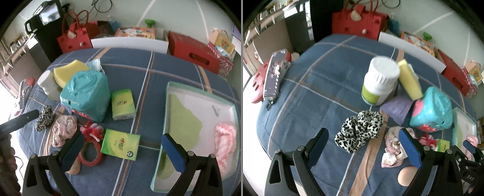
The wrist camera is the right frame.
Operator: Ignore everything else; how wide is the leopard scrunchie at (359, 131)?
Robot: approximately 5.3 cm
